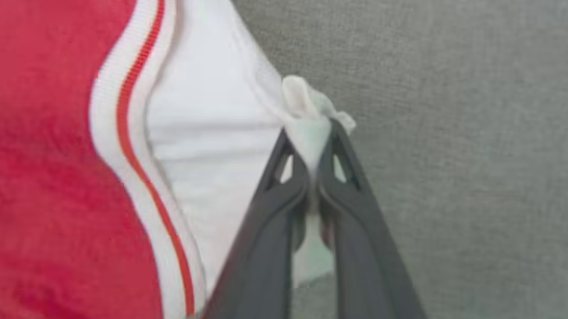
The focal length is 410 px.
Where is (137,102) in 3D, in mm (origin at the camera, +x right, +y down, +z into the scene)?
(-54, -21, 147)

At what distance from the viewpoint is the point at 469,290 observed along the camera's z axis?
184mm

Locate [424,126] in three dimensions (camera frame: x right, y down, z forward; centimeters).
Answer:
(6.7, -1.6, 18.6)

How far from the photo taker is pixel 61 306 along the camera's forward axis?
0.173 meters

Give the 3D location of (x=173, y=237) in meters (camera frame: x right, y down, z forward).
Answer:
(-0.044, 0.031, 0.168)

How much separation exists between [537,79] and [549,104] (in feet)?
0.046

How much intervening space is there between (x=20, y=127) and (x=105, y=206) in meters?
0.044

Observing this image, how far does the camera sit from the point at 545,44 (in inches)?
7.53

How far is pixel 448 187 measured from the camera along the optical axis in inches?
7.30

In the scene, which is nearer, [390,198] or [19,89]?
[19,89]

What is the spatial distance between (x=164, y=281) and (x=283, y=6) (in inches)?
5.24

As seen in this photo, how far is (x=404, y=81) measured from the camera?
0.186 m

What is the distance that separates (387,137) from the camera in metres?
0.185

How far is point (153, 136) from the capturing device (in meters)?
0.153

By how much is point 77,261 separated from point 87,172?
3.7 centimetres

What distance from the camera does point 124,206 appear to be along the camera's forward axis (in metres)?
0.167

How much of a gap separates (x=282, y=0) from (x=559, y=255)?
18.0 centimetres

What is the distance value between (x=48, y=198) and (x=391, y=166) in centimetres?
14.7

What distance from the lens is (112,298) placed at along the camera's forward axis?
173 millimetres

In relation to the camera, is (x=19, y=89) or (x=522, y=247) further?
(x=522, y=247)
